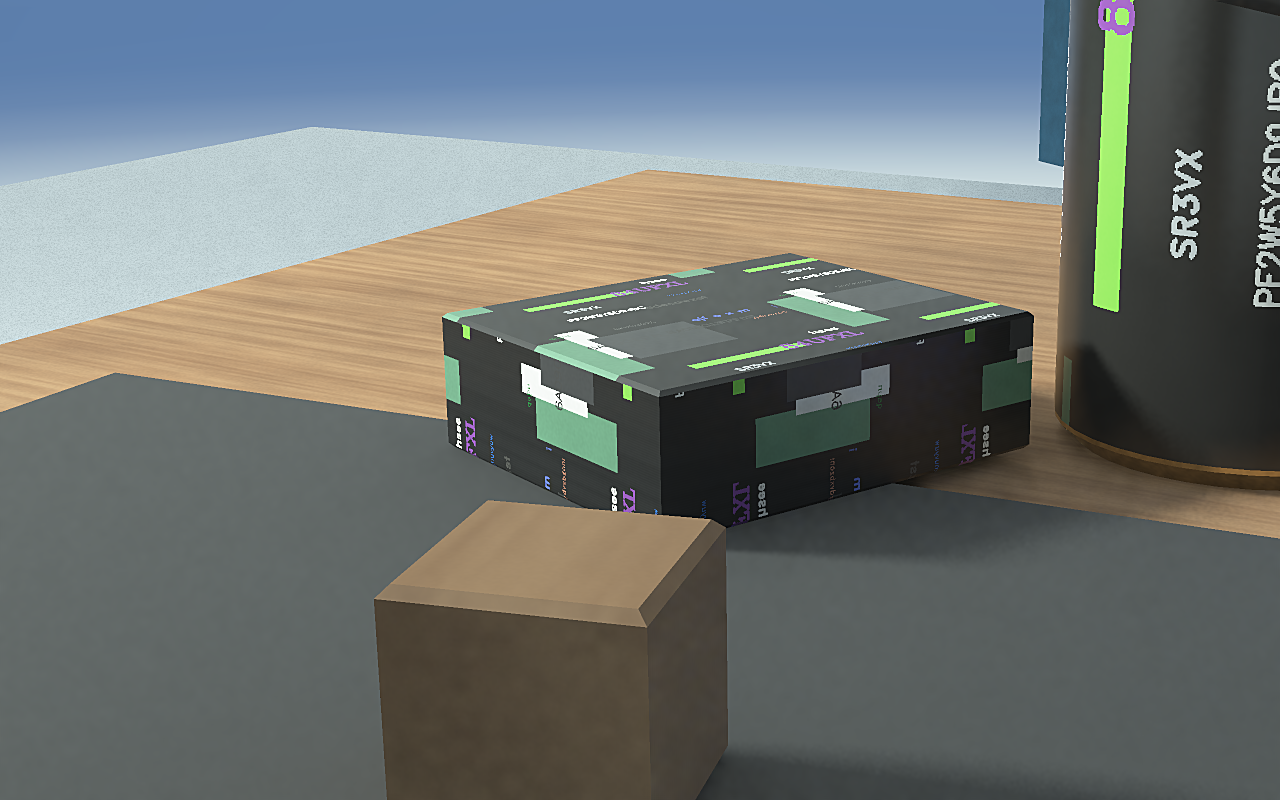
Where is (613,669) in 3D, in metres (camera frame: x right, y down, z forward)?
(-0.003, 0.029, 0.210)

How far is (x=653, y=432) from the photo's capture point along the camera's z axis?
1.031ft

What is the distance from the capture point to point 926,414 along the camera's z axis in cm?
34.7

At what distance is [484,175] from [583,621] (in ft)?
17.224

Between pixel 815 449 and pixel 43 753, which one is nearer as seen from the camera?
pixel 43 753

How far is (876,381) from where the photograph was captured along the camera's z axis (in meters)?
0.338

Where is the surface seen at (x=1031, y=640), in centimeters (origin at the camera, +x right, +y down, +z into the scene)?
(5.7, 3.5, 27.9)

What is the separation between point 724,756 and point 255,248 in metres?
4.352

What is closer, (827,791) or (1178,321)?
(827,791)

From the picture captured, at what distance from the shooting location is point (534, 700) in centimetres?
21.4

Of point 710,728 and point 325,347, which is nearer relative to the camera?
point 710,728

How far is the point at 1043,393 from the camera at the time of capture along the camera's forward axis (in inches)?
16.14

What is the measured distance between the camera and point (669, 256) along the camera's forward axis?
553mm

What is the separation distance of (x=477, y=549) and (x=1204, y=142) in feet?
0.550

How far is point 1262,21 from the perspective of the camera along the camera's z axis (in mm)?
321

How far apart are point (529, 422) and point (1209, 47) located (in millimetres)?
135

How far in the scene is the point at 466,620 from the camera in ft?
0.703

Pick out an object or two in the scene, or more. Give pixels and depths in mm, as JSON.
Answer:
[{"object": "box", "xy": [737, 387], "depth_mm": 320}]
